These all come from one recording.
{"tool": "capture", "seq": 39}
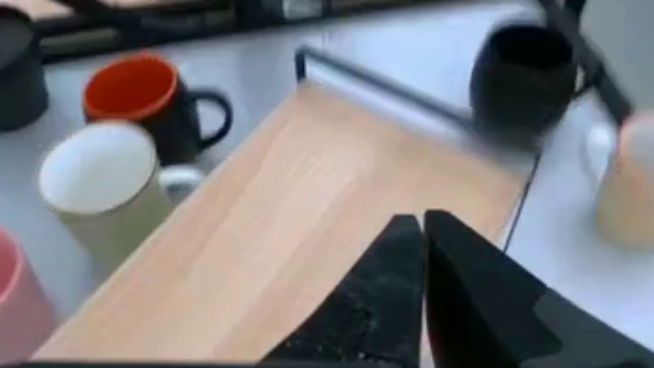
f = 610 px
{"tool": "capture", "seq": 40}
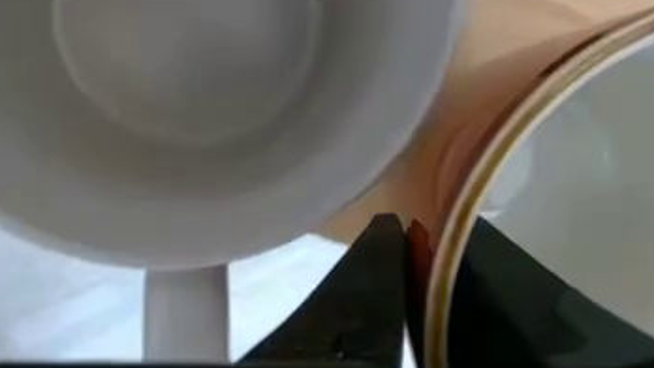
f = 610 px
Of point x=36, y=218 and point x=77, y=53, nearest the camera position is point x=36, y=218.
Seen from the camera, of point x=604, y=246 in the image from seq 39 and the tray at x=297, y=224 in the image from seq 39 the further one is point x=604, y=246 in the image from seq 39.
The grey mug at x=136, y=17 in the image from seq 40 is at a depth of 181 millimeters.
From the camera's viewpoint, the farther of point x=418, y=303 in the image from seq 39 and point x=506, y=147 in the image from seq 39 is point x=506, y=147 in the image from seq 39.
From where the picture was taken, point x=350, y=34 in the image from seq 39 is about 754 millimeters away.
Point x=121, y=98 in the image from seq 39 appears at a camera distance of 572 millimeters.
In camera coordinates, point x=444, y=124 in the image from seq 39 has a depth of 655 millimeters.
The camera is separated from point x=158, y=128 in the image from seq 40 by 184 millimeters.
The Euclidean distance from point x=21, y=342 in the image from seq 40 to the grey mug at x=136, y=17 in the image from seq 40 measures 226 millimeters.
